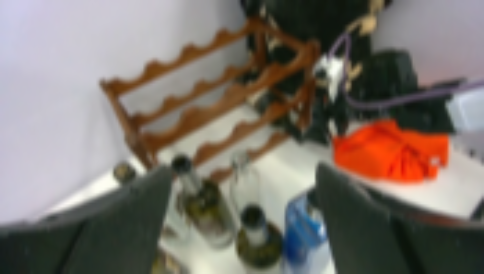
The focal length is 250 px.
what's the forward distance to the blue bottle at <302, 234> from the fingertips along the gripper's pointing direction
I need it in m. 0.017 meters
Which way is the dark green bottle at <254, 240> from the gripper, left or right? Right
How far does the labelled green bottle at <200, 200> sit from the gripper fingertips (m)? 0.269 meters
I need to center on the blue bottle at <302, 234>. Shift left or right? Right
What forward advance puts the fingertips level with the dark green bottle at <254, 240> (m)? 0.016 meters
